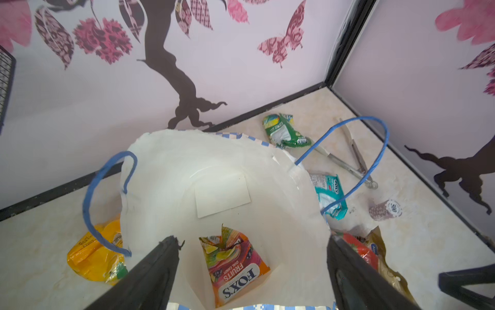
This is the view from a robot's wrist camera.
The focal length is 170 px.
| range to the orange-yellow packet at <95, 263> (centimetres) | 30.5 |
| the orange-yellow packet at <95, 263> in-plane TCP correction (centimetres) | 27.3 to the left; 21.9 down |
